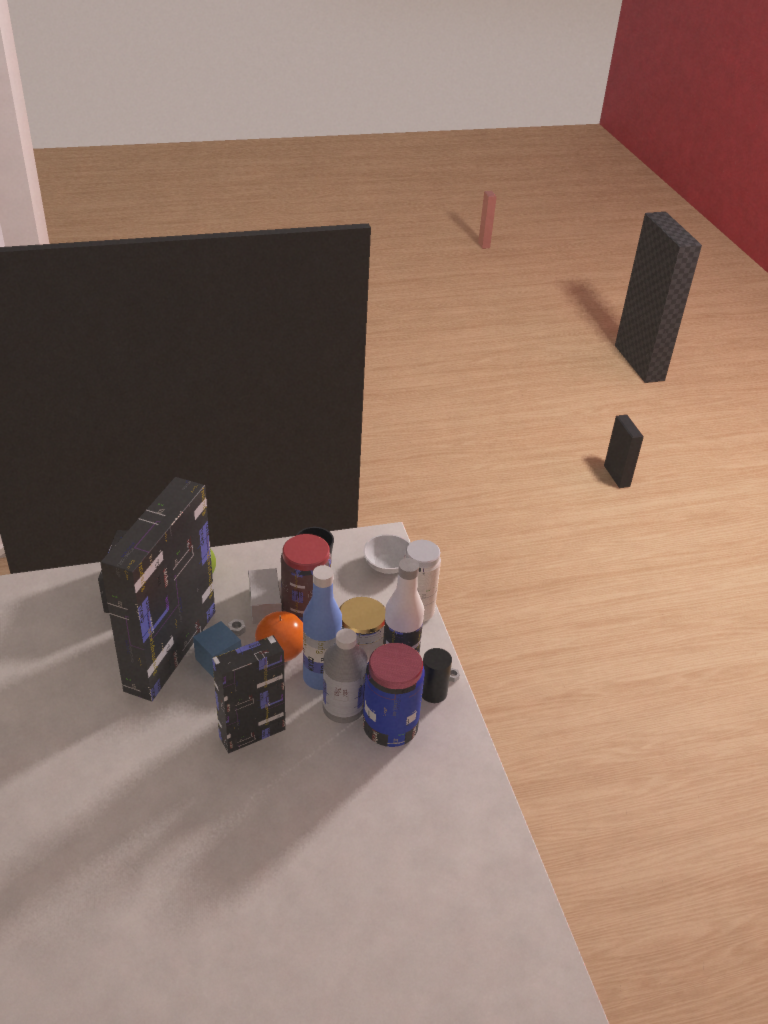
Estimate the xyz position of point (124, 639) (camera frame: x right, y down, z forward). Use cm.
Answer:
(-38.5, 18.9, 150.9)

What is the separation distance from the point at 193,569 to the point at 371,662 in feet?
1.096

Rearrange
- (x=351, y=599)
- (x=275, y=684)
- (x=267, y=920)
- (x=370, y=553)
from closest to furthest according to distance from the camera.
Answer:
(x=267, y=920) → (x=275, y=684) → (x=351, y=599) → (x=370, y=553)

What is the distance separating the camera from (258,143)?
5.729 meters

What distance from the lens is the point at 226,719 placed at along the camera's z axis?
1.466 m

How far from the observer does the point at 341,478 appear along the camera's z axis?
2.311 metres

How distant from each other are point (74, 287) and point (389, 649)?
0.914 metres

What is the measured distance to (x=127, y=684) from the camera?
62.20 inches

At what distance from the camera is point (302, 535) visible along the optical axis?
167.8cm

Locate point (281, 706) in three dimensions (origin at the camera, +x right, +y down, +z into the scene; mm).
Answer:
(-153, 290, 1516)

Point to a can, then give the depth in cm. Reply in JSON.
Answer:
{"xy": [364, 618], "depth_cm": 169.6}

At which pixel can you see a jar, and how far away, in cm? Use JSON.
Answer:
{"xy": [300, 570], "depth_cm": 163.6}

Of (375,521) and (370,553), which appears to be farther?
(375,521)

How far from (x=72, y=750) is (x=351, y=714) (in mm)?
418

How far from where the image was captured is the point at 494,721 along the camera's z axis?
271.0 cm

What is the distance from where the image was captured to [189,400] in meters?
2.074

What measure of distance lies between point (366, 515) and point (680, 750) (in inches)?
48.37

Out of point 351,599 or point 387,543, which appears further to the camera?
point 387,543

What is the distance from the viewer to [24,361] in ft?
6.316
